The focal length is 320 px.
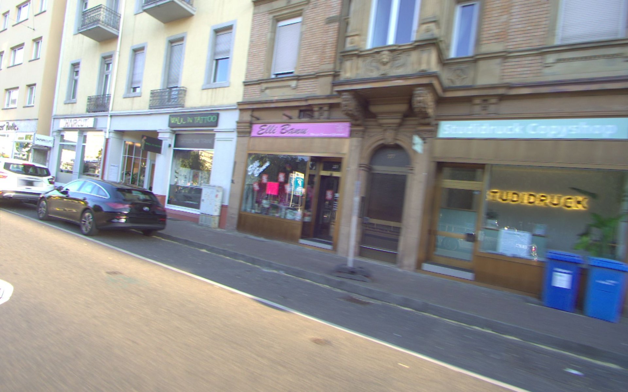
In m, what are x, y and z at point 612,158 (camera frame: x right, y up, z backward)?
(5.93, 0.88, -6.45)

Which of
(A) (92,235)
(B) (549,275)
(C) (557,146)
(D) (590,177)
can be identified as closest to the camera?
(B) (549,275)

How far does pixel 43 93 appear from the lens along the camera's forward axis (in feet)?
70.3

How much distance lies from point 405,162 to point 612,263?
472cm

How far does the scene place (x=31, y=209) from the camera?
11978 mm

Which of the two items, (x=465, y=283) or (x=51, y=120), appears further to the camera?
(x=51, y=120)

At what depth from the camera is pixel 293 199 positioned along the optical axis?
11889 mm

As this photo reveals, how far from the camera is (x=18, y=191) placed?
10884 millimetres

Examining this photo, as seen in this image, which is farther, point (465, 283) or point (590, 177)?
point (590, 177)

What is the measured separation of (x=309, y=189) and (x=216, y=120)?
4.62 m

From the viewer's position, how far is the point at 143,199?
857cm

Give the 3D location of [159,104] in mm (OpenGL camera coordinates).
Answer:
(-6917, 4323, -14354)

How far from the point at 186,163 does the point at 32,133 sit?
13.6 metres

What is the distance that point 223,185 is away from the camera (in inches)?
477

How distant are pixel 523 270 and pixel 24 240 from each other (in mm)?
10619

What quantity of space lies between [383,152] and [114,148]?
14374mm

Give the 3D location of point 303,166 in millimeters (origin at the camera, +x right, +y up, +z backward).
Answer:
(-592, 1780, -15365)

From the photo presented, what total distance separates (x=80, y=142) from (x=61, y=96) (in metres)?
3.94

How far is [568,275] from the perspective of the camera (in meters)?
6.19

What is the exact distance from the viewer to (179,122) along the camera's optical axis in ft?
44.5

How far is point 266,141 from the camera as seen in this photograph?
1102 centimetres

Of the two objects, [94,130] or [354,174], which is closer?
[354,174]

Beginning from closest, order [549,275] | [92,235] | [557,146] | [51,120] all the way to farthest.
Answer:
1. [549,275]
2. [557,146]
3. [92,235]
4. [51,120]
